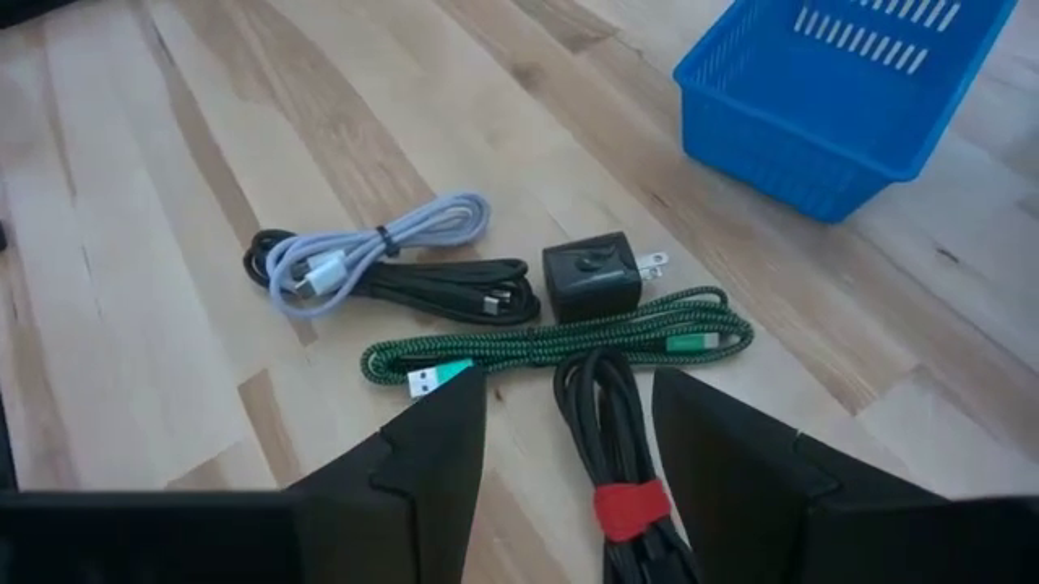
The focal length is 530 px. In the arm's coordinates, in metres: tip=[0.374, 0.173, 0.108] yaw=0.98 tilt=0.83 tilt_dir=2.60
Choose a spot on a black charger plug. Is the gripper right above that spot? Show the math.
Black charger plug: pixel (596, 273)
Where the gripper would land: (560, 475)
Offset right in the image ≈ 0.018 m
Offset up in the image ≈ 0.082 m
Image right, in the arm's axes = (cos(yaw), sin(yaw)) = (cos(0.98), sin(0.98)) = (0.557, 0.830)
Image up, in the arm's axes = (-sin(yaw), cos(yaw)) = (-0.830, 0.557)
Move = offset right × image right + offset up × image up = 0.018 × (0.557, 0.830) + 0.082 × (-0.830, 0.557) = (-0.058, 0.061) m
Goal = tip + move = (0.374, 0.173) + (-0.058, 0.061) = (0.316, 0.234) m
Distance to move = √((-0.058)² + 0.061²) = 0.084 m
Lined up (within 0.02 m)? 0.084 ≥ 0.02, so no
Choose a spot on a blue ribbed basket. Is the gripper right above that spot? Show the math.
Blue ribbed basket: pixel (823, 81)
Where the gripper would land: (560, 475)
Offset right in the image ≈ 0.167 m
Offset up in the image ≈ 0.228 m
Image right, in the arm's axes = (cos(yaw), sin(yaw)) = (cos(0.98), sin(0.98)) = (0.557, 0.830)
Image up, in the arm's axes = (-sin(yaw), cos(yaw)) = (-0.830, 0.557)
Move = offset right × image right + offset up × image up = 0.167 × (0.557, 0.830) + 0.228 × (-0.830, 0.557) = (-0.096, 0.266) m
Goal = tip + move = (0.374, 0.173) + (-0.096, 0.266) = (0.278, 0.439) m
Distance to move = √((-0.096)² + 0.266²) = 0.283 m
Lined up (within 0.02 m)? 0.283 ≥ 0.02, so no
